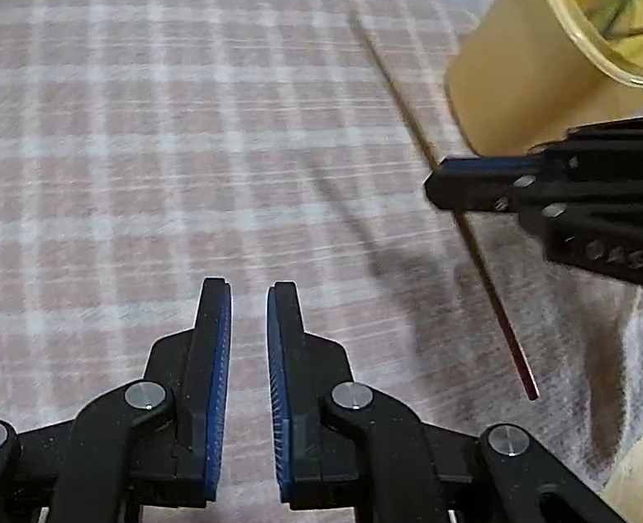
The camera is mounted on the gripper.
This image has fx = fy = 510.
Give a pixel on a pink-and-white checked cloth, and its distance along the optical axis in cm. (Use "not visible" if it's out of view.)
(46,159), 24.1 centimeters
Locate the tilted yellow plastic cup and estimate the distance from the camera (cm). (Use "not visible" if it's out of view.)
(550,59), 25.7 centimeters
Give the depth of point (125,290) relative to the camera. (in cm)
24.2 centimeters
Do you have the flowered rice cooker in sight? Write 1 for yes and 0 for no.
0
